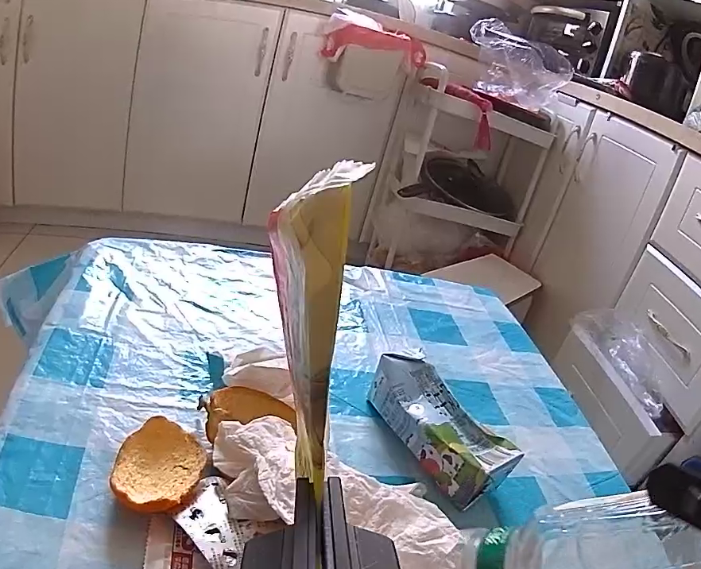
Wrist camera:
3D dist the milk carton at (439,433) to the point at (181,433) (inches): 6.6
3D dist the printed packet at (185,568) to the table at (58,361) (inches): 7.4
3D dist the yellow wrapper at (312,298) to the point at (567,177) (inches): 48.2
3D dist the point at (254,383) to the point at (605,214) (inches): 39.2
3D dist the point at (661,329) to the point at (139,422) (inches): 35.9
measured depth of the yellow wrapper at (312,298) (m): 0.111
